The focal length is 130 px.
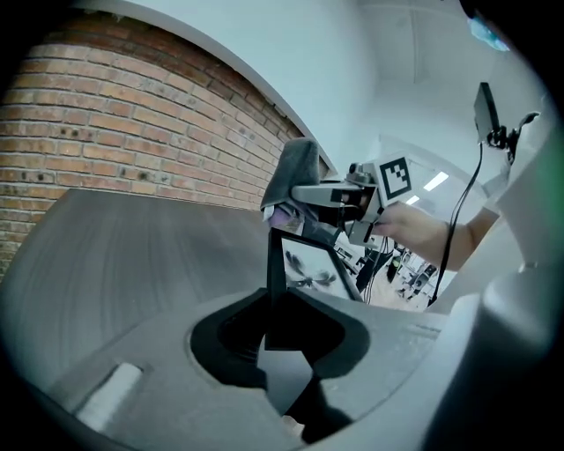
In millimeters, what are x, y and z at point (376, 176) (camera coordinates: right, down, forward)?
(134, -68, 157)

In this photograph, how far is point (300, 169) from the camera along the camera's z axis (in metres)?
0.196

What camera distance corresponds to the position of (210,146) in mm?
557

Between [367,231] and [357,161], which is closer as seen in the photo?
[367,231]

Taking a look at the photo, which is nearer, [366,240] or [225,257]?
[366,240]

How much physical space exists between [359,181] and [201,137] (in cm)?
68.6

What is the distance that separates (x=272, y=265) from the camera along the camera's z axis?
12.9 cm

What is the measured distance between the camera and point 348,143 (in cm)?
120.1

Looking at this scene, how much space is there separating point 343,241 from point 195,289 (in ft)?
5.223

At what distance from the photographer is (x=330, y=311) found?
0.069 meters

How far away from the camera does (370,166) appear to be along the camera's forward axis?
0.551 feet

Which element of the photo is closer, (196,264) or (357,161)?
(196,264)

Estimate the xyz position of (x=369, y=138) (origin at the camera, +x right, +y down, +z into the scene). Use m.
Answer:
(1.010, -0.987, 1.189)

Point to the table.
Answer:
(115, 255)

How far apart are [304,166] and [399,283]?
3.631 meters

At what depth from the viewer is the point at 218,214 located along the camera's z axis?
66.3 cm

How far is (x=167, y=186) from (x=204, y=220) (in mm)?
262

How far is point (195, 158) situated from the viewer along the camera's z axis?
1.771 ft
